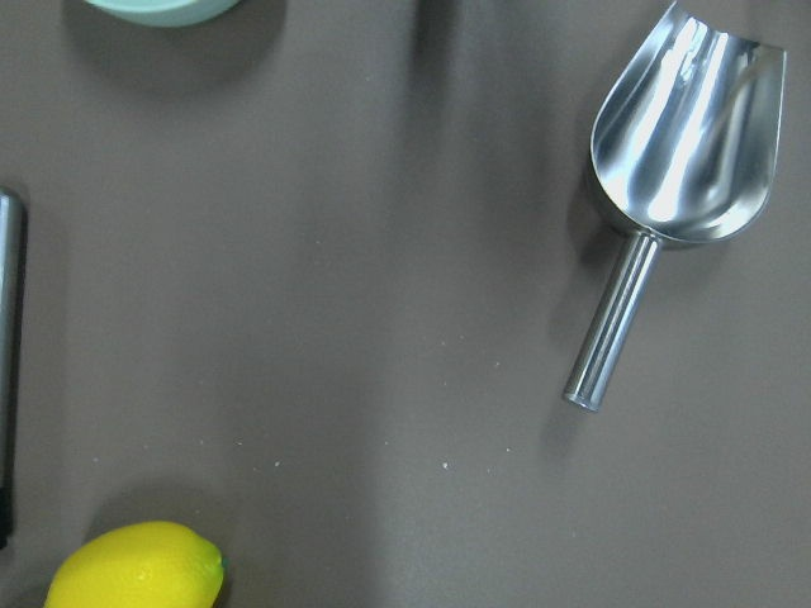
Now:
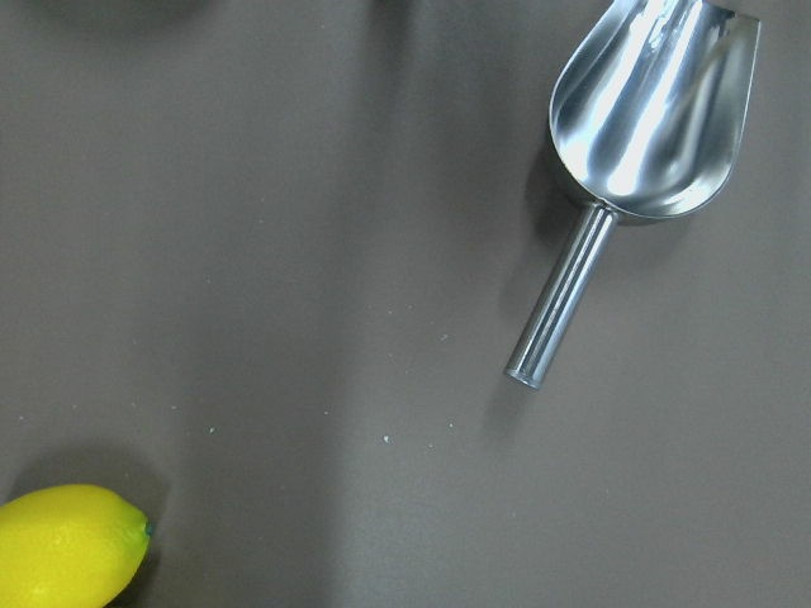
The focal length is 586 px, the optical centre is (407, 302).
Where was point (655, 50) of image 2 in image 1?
[687, 81]
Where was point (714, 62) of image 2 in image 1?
[743, 90]
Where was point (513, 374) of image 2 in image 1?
[572, 398]
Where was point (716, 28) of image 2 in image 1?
[743, 56]
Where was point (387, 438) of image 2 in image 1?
[446, 465]
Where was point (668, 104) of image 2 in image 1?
[702, 131]
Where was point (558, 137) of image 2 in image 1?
[599, 170]
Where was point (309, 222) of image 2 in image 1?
[363, 260]
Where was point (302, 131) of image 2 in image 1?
[352, 175]
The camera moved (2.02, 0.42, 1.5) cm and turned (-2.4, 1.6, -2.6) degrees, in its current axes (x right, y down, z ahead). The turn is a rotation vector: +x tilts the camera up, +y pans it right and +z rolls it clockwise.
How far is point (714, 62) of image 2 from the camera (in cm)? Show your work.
In image 1: (743, 90)
Lens distortion: small
Without the rotation = (743, 90) rotated by (2.4, -1.6, 2.6) degrees = (736, 81)
Parallax in x = 736 − 714 = 22 px
Pixels from centre = 736 − 407 = 329 px
Depth = (focal length × move right − pixels from centre × move ahead) / parallax = (586 × 2.02 − 329 × 1.5) / 22 = (1183.72 − 493.5) / 22 = 690.22 / 22 = 31.4 cm
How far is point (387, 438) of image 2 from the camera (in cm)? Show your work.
In image 1: (446, 465)
Lens distortion: small
Without the rotation = (446, 465) rotated by (2.4, -1.6, 2.6) degrees = (422, 440)
Parallax in x = 422 − 387 = 35 px
Pixels from centre = 422 − 407 = 15 px
Depth = (focal length × move right − pixels from centre × move ahead) / parallax = (586 × 2.02 − 15 × 1.5) / 35 = (1183.72 − 22.5) / 35 = 1161.22 / 35 = 33.2 cm
